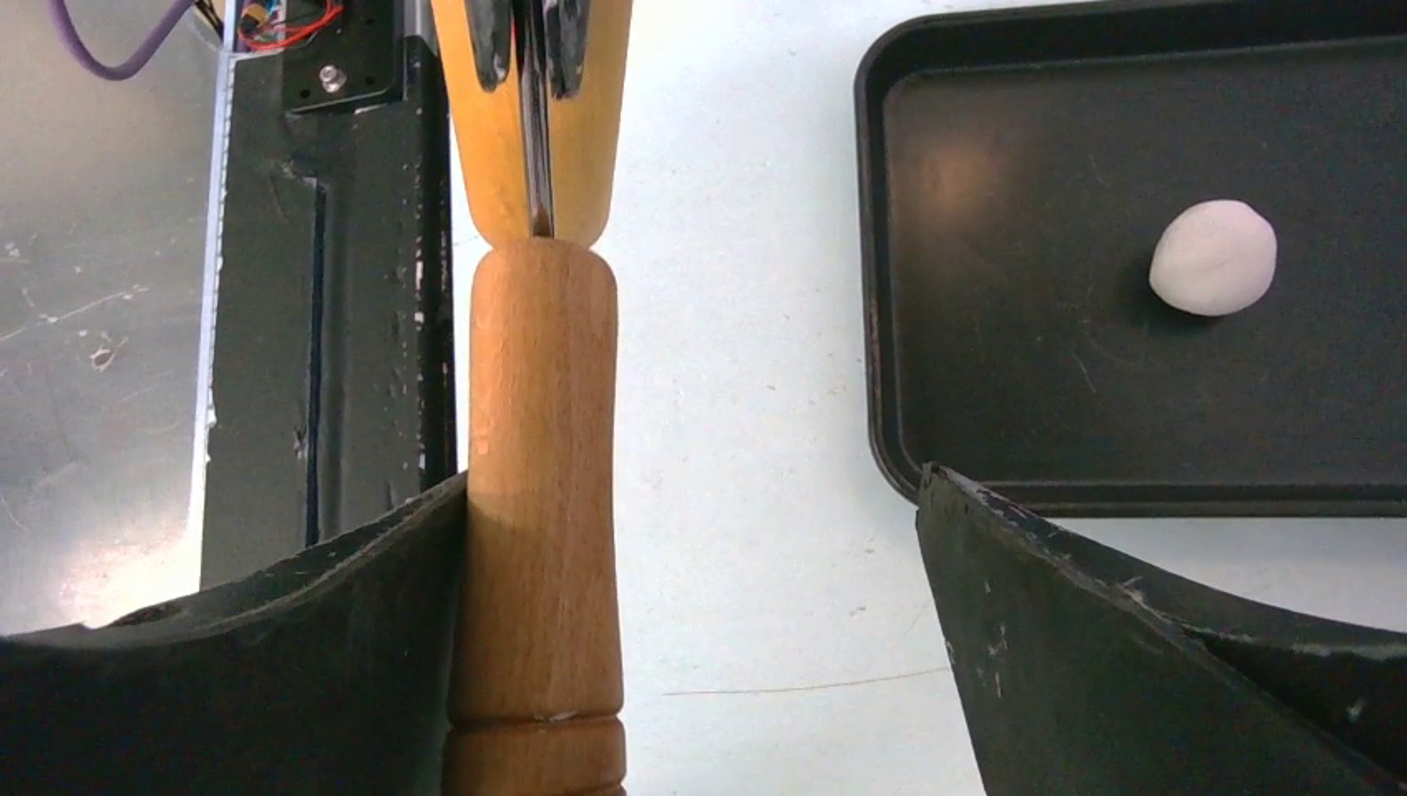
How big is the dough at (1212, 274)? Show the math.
Real size ≈ 4.8 cm
Opposite edges: (1212, 201), (1212, 315)
Apparent size = 315 − 201 = 114 px
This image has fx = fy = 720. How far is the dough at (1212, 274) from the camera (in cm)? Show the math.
Distance = focal length × real size ÷ apparent size = 720 × 4.8 ÷ 114 = 30.3 cm
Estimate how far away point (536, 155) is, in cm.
12.7
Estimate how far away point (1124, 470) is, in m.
0.310
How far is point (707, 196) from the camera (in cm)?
36.8
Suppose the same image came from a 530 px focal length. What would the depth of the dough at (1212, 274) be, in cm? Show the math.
Distance = focal length × real size ÷ apparent size = 530 × 4.8 ÷ 114 = 22.3 cm
